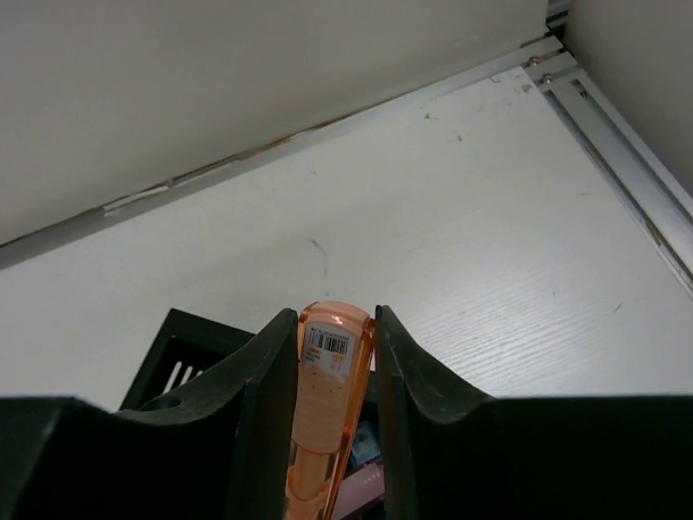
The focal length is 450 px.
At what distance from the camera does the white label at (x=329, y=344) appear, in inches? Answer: Roughly 5.6 inches from the viewpoint.
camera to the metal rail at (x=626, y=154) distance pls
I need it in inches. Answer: I'd say 15.8 inches.
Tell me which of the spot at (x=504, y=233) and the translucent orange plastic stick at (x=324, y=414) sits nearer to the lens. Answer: The translucent orange plastic stick at (x=324, y=414) is in front.
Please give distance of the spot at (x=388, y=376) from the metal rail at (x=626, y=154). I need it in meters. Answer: It comes to 0.416 meters.
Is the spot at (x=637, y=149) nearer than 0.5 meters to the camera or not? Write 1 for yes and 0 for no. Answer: 1
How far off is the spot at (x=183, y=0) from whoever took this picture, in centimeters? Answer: Estimated at 36.7 centimeters.
